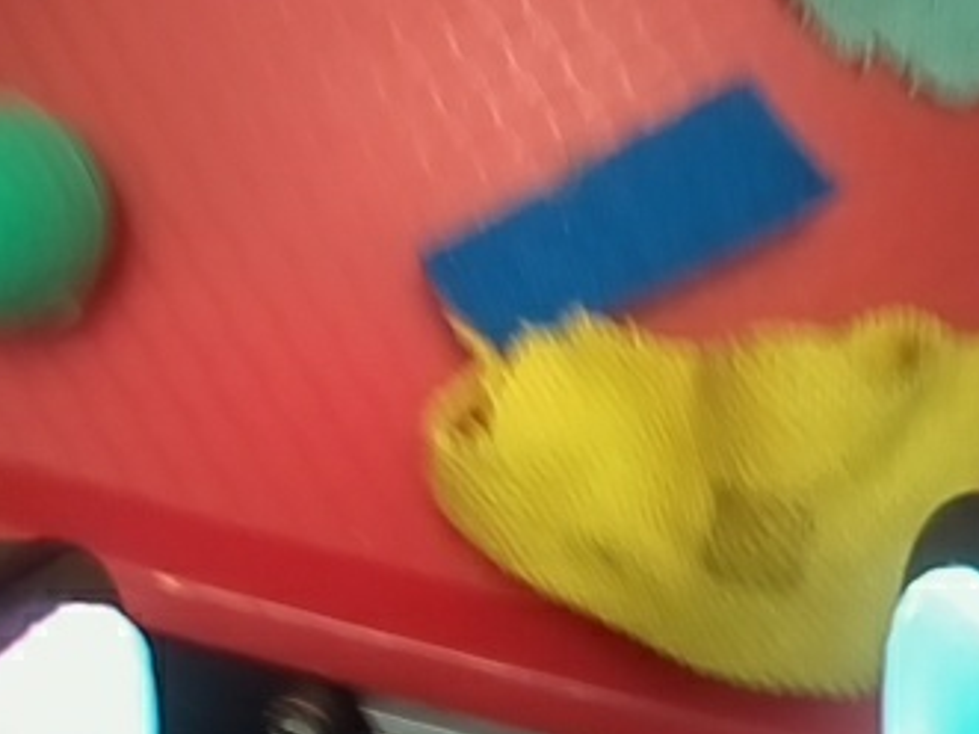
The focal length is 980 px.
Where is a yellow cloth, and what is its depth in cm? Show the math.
Location: (729, 498)
Edges: (726, 343), (735, 680)
Size in the image = √((735 − 726)² + (680 − 343)²) = 337 px
True size ≈ 5.2 cm
Depth = focal length × true size / size in the image = 980 × 5.2 / 337 = 15.1 cm
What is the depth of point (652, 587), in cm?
15.3
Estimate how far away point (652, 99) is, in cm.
19.0
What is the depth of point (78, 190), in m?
0.169
